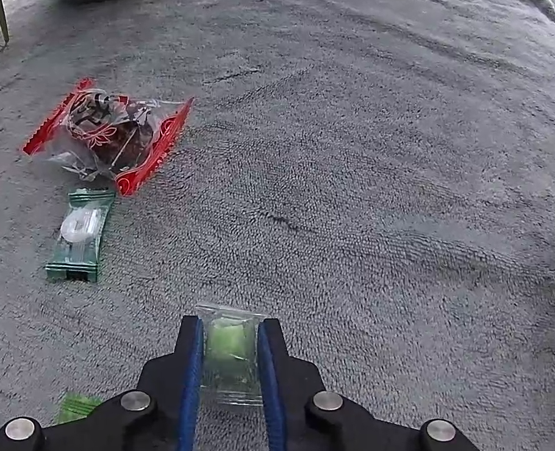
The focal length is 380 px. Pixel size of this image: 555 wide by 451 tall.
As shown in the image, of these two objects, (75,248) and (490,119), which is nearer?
(75,248)

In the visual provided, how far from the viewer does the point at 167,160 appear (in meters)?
0.173

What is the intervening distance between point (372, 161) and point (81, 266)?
0.139 meters

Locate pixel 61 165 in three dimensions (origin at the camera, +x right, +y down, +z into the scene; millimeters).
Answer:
(-112, -33, 172)

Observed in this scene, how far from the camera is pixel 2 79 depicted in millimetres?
223

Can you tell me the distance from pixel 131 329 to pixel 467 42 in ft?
0.926

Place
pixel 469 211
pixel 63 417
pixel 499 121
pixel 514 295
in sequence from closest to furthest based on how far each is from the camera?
pixel 63 417
pixel 514 295
pixel 469 211
pixel 499 121

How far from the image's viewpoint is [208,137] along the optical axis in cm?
18.0

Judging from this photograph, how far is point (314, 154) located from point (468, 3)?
0.251m

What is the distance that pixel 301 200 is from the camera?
0.530 ft

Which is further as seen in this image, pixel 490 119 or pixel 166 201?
pixel 490 119

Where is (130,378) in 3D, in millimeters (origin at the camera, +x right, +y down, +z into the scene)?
(-53, 57, 123)

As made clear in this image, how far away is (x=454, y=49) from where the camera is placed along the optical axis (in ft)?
0.734

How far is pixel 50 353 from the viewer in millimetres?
126

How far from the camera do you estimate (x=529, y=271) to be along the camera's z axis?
144 mm

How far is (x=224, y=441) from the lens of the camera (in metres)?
0.114

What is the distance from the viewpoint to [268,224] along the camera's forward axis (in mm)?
156

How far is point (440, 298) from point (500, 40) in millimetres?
233

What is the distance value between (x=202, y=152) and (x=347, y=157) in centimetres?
6.9

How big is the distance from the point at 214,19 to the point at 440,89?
16.0 centimetres

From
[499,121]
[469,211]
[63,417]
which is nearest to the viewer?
[63,417]

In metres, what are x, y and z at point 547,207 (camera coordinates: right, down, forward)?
(0.144, -0.010, 0.161)

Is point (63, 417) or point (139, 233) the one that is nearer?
point (63, 417)
